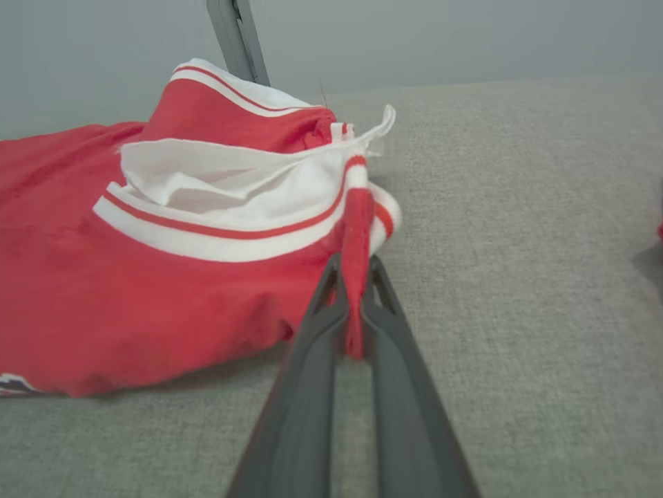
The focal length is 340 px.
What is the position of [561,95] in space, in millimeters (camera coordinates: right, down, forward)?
(187, -126, 259)

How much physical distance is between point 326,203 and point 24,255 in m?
0.15

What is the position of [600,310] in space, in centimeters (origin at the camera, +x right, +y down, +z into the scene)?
(10.6, 2.4, 12.5)

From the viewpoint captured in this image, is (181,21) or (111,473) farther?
(181,21)

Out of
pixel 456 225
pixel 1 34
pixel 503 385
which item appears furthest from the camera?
pixel 1 34

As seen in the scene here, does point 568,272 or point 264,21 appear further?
point 264,21

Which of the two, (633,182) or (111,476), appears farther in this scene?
(633,182)

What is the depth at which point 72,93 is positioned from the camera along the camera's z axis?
62.0 centimetres

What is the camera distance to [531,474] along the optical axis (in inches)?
3.77

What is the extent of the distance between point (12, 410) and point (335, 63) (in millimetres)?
575

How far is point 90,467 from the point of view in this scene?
0.12 m

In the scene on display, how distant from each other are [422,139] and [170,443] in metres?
0.21

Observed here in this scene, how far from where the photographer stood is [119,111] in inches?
25.18

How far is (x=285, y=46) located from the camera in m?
0.55

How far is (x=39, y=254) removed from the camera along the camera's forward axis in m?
0.17

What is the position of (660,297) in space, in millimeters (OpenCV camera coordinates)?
(133, 20, 125)

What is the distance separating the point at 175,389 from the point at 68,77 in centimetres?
70.9

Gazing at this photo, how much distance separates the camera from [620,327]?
119mm

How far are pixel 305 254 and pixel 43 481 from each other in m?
0.11

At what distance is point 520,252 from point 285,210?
0.347 ft

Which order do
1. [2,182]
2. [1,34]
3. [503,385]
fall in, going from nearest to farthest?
[503,385]
[2,182]
[1,34]

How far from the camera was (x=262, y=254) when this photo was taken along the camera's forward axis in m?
0.13

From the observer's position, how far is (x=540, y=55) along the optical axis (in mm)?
500
